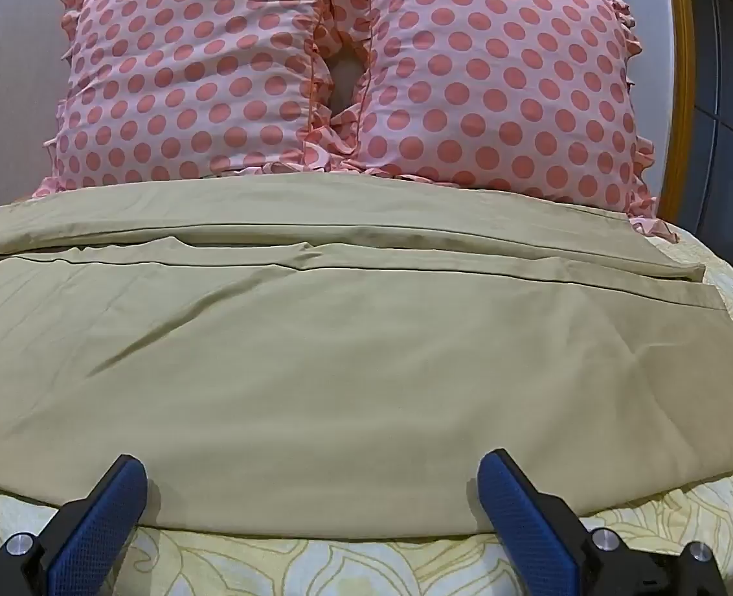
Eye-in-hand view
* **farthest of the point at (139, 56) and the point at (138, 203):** the point at (139, 56)
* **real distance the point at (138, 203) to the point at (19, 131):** 607 millimeters
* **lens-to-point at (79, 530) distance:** 57 millimeters
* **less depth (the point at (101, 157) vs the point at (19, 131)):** the point at (101, 157)
